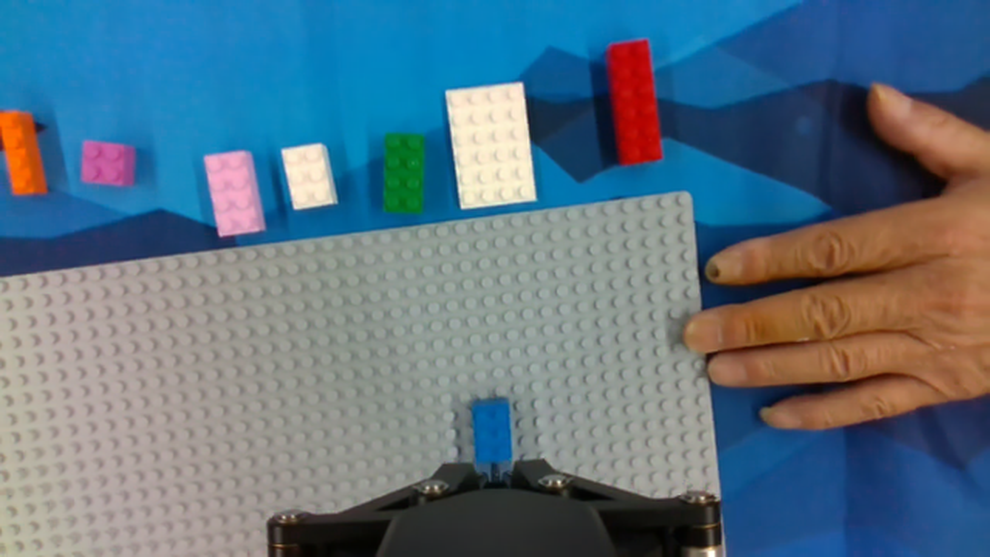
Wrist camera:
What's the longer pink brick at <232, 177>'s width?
1.9 centimeters wide.
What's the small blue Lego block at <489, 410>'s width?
1.6 centimeters wide.
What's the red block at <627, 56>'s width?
1.7 centimeters wide.
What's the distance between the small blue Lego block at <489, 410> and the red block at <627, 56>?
Just about 15.5 centimeters.
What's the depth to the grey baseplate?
It's about 30.0 centimeters away.
